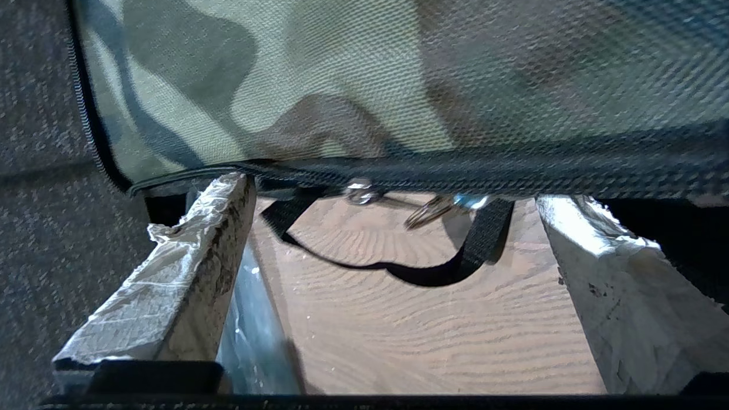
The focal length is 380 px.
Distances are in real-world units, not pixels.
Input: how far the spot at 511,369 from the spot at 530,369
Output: 1.6 cm
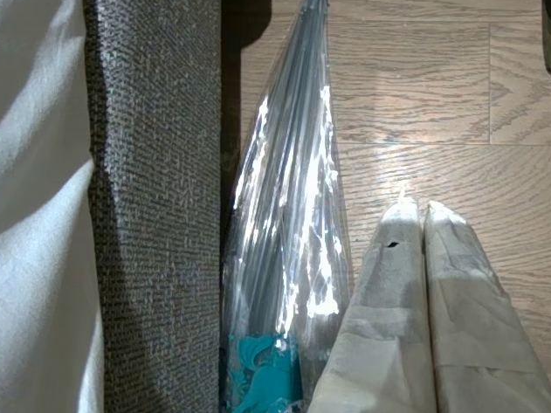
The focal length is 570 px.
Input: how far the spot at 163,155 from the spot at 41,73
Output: 11.6 cm
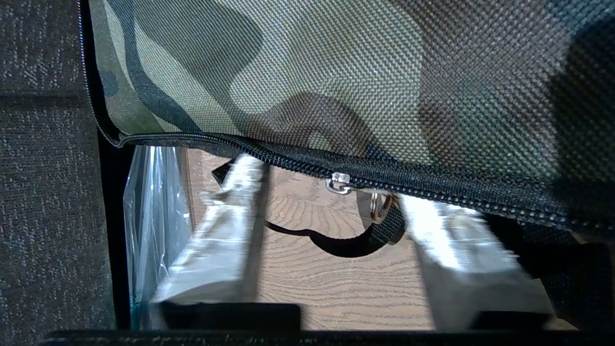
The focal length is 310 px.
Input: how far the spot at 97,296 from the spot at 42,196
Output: 17.9 cm
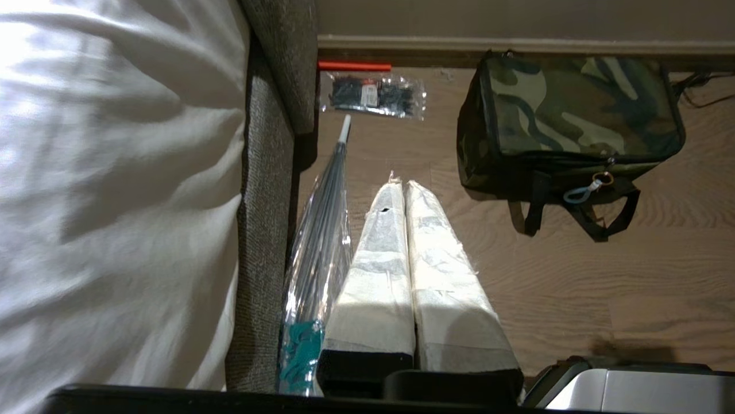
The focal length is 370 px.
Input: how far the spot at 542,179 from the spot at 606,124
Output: 13.3 cm
